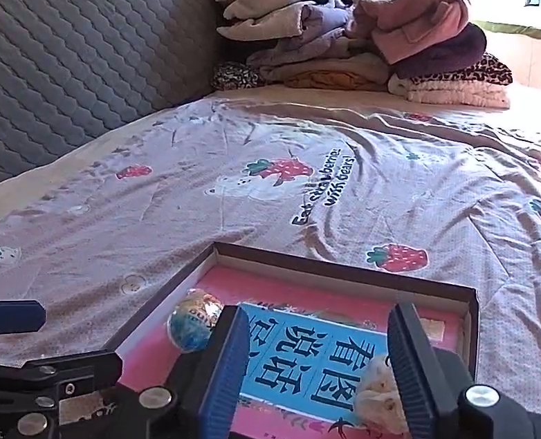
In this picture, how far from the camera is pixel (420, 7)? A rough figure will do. Somewhere near 108 cm.
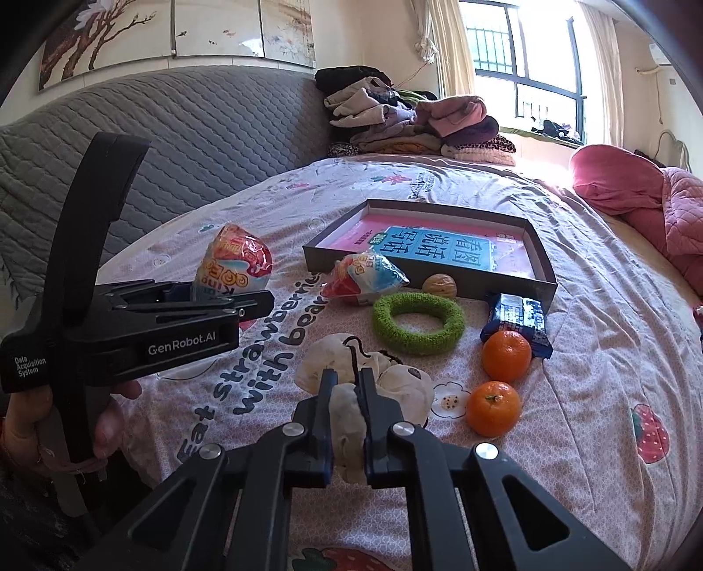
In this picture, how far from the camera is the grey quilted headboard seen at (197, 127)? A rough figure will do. Somewhere near 64 cm.
